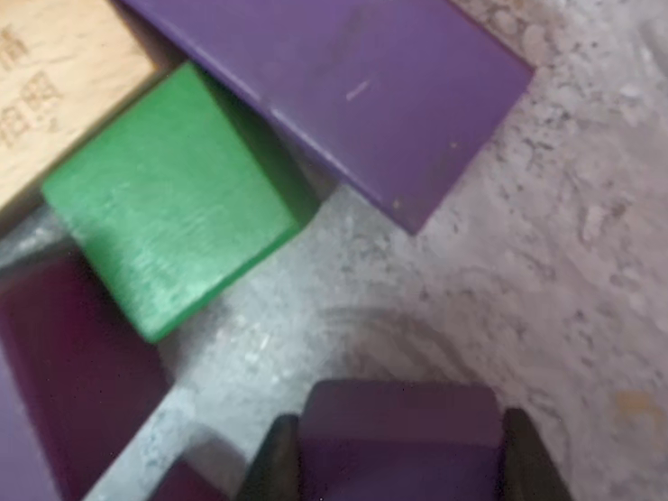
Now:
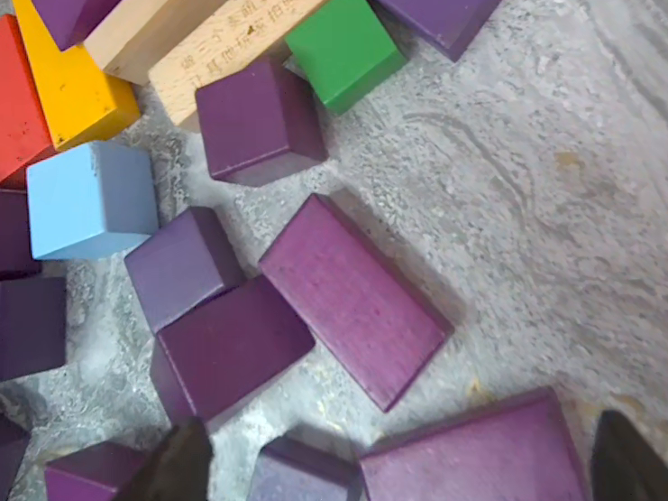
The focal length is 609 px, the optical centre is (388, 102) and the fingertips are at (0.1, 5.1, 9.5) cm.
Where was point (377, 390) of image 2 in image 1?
out of view
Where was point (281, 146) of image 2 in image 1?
[37, 493]
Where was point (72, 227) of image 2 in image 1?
out of view
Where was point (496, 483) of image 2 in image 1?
out of view
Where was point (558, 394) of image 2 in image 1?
out of view
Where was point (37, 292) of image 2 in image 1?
out of view
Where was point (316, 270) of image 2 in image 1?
out of view
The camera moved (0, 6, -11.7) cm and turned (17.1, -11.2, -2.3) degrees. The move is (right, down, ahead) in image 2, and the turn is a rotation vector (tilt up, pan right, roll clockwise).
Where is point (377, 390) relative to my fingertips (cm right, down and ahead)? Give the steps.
Match in image 1: out of view, so can't triangulate
Estimated depth: about 18.0 cm
Right of the camera: about -0.3 cm
Down from the camera: about 7.9 cm
Offset = (right, down, depth) - fingertips = (-0.3, 7.9, 18.0) - (0.1, 5.1, 9.5) = (-0.4, 2.8, 8.5) cm
Between the fingers? no
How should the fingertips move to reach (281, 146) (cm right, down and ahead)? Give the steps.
Match in image 1: (37, 493)
Lens distortion: small
With the camera's turn undone = (37, 493) rotated by (-17.1, 11.2, 2.3) degrees = (90, 737)
Shift in y = 737 - 146 = 591 px
Pixels from centre = 737 - 102 = 635 px
Depth = (focal length * move down - pixels from centre * move ahead) / shift = (609 * 6 - 635 * (-11.7)) / 591 = (3654 - (-7429.5)) / 591 = 11083.5 / 591 = 18.8 cm
Right of the camera = (x - centre x) * depth / focal length = (281 - 388) * 18.8 / 609 = -3.3 cm
Down from the camera = (y - centre y) * depth / focal length = (146 - 102) * 18.8 / 609 = 1.4 cm
Offset = (right, down, depth) - fingertips = (-3.3, 1.4, 18.8) - (0.1, 5.1, 9.5) = (-3.4, -3.7, 9.3) cm
Between the fingers? no
